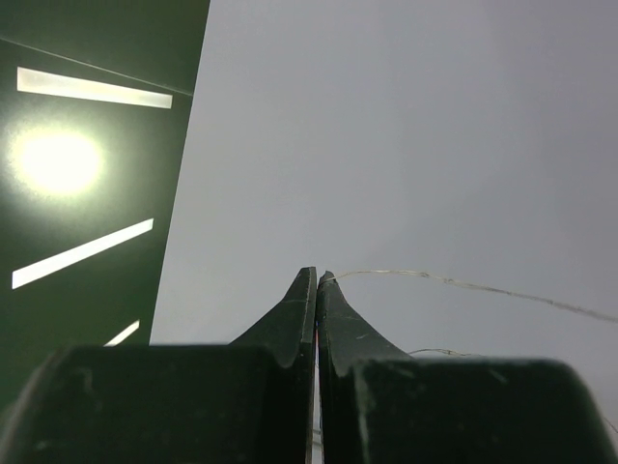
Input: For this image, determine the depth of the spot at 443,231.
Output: Approx. 24.5 in
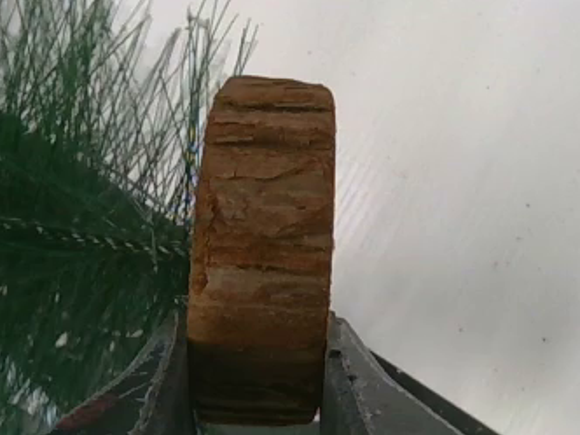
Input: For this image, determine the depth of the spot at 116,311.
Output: Approx. 6.6 in
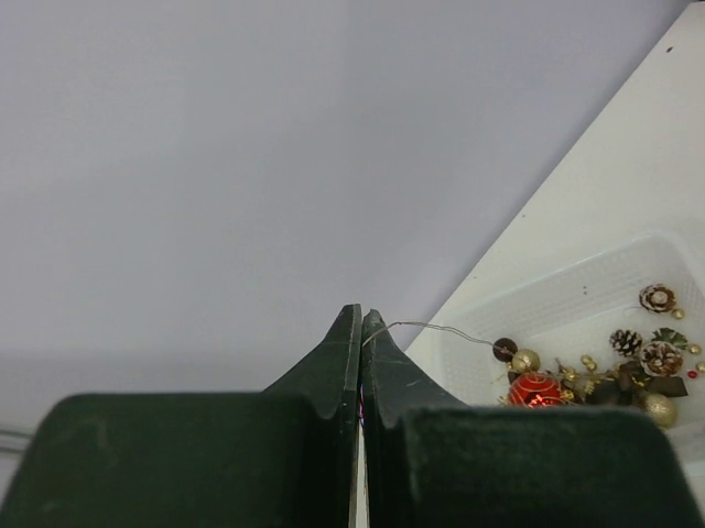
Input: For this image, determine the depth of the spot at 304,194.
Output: Approx. 24.0 in
